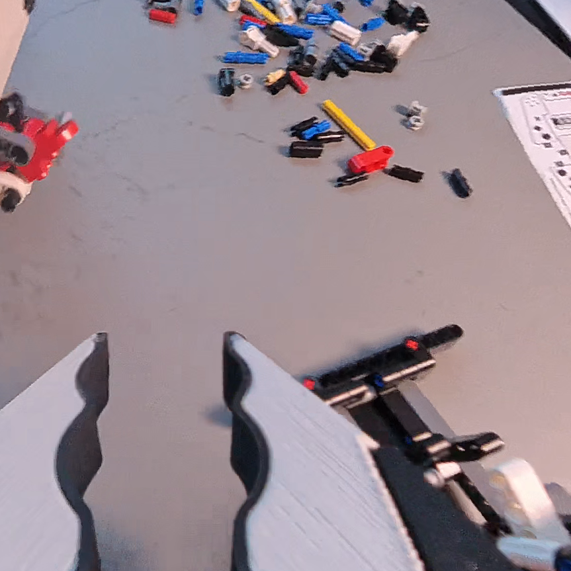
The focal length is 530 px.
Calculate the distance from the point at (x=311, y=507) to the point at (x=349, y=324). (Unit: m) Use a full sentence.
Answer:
The segment joining the point at (x=311, y=507) and the point at (x=349, y=324) has a length of 0.166 m.
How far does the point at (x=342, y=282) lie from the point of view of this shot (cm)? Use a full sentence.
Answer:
From the lens, the point at (x=342, y=282) is about 25.8 cm away.
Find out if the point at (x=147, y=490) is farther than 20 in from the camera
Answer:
No.
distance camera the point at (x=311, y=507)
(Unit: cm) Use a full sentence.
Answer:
The point at (x=311, y=507) appears at a camera distance of 8.0 cm.
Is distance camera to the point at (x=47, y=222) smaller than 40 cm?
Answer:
Yes.
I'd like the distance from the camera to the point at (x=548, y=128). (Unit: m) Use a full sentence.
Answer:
Measured from the camera, the point at (x=548, y=128) is 0.357 m away.
